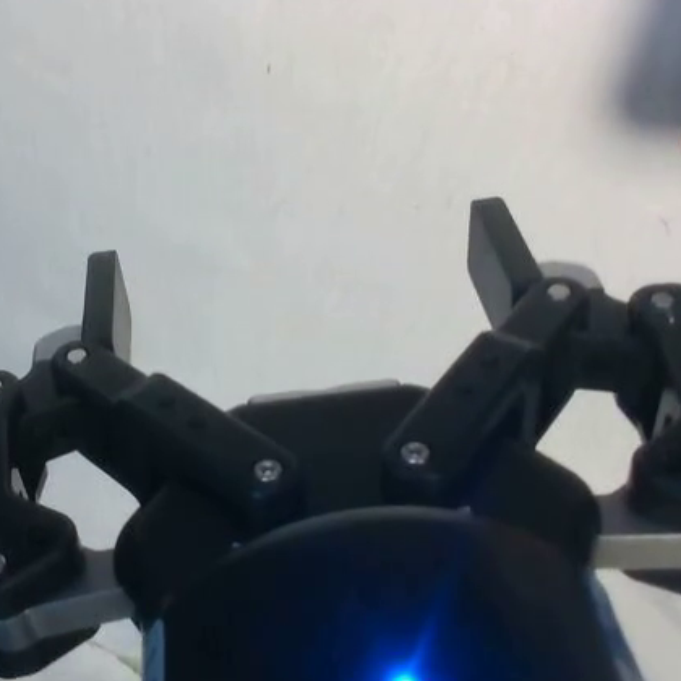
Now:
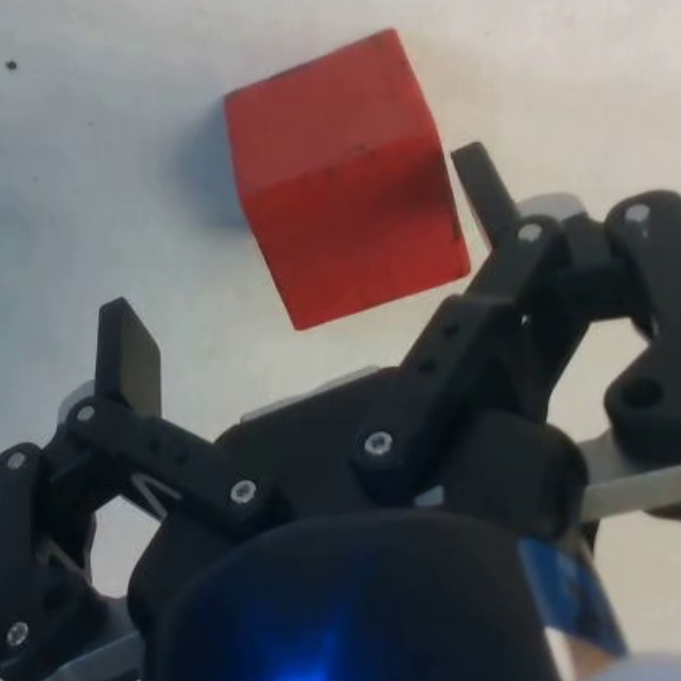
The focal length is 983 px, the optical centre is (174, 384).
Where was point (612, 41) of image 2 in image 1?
out of view
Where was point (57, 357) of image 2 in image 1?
out of view
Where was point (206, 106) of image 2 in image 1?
out of view
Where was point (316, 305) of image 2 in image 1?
out of view
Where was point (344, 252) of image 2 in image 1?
out of view
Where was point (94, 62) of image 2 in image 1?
out of view
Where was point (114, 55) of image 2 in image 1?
out of view
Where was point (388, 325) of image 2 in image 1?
out of view
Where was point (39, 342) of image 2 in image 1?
out of view
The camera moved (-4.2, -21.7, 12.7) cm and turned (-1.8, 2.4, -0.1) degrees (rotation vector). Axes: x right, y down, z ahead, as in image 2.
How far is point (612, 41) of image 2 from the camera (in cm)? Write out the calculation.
Match in image 1: out of view, so can't triangulate
Estimated depth: about 27.0 cm
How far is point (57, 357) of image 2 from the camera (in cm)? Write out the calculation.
Match in image 1: out of view, so can't triangulate
Estimated depth: about 34.2 cm
